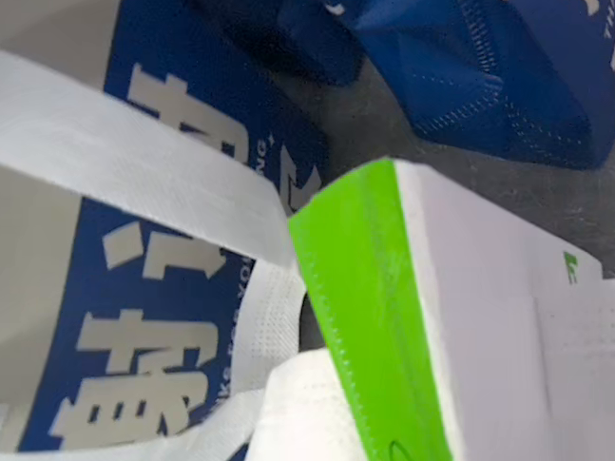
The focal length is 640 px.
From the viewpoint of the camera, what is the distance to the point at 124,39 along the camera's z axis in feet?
0.788

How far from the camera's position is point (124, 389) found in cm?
26.1

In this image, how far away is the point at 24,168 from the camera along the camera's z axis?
19.6 centimetres

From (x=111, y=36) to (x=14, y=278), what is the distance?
0.077 meters

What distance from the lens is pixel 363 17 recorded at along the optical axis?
10.50 inches

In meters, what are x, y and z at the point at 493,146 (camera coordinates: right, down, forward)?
(0.109, -0.045, 0.358)

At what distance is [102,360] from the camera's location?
250mm

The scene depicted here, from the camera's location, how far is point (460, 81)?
1.070 ft

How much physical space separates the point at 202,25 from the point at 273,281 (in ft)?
0.318

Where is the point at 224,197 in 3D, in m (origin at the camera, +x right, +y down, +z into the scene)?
(-0.023, -0.010, 0.223)

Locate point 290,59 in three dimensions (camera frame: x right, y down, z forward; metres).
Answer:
(-0.004, -0.089, 0.381)

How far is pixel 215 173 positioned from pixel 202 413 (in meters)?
0.121

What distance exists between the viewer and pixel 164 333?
27.2cm

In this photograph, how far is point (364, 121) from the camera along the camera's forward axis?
0.407 meters

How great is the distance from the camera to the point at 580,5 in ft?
0.737
